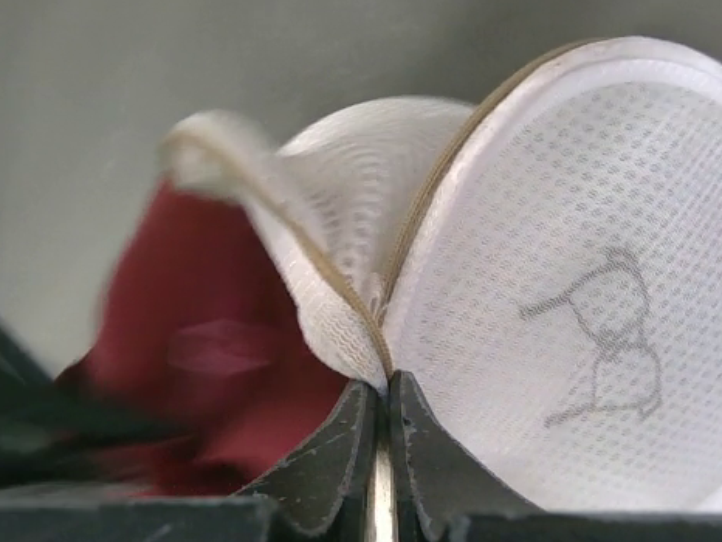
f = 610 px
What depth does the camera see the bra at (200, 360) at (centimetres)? 17.6
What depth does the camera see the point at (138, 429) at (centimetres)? 13.6
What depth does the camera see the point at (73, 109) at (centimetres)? 33.1
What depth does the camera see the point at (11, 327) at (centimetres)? 38.2
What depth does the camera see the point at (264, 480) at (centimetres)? 8.3
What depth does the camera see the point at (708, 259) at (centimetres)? 17.4
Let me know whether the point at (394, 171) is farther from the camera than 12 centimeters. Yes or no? Yes
